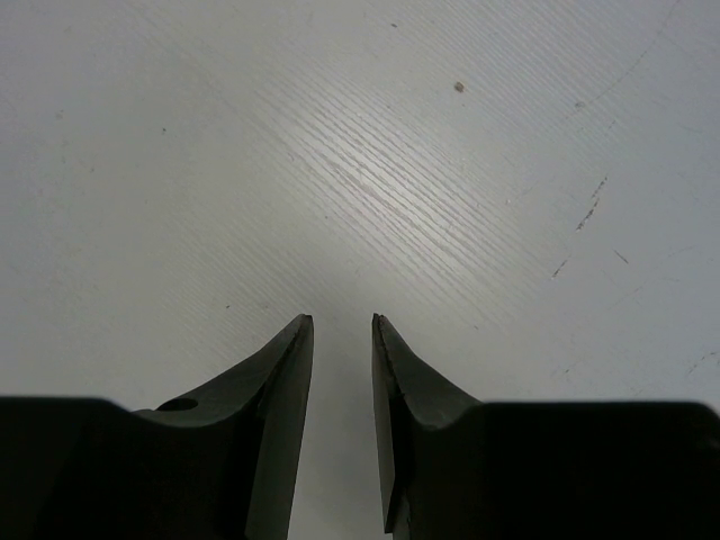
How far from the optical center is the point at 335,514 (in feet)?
0.918

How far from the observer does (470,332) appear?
273mm

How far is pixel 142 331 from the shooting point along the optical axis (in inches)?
11.11

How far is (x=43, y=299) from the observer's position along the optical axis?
0.935 ft

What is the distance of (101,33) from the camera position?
0.279 metres

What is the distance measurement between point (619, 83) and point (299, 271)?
0.745 ft

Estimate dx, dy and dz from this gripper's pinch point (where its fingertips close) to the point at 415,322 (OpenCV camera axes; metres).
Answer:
(0.041, 0.012, 0.125)

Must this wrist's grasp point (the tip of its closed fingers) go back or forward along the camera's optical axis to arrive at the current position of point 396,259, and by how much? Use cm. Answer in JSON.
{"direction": "forward", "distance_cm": 12.4}

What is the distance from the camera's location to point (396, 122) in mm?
272

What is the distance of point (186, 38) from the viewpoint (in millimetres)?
277

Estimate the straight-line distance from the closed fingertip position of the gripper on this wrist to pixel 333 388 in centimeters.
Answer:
14.0

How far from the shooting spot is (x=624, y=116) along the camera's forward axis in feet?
0.872

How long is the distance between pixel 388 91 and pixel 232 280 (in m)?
0.153

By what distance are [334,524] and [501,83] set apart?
0.296 meters

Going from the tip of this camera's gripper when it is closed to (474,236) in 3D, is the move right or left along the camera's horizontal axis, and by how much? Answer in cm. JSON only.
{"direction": "right", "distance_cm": 7.6}

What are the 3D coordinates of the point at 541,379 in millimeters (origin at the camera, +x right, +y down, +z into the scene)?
(112, 64, 272)

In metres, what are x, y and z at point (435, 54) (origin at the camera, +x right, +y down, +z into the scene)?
(0.047, -0.137, 0.270)

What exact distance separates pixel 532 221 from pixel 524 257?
2.3 centimetres

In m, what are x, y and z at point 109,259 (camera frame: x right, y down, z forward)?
(-0.162, -0.011, 0.282)

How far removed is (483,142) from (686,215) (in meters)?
0.132

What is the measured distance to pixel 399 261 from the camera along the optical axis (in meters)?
0.274

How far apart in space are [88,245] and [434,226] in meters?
0.223
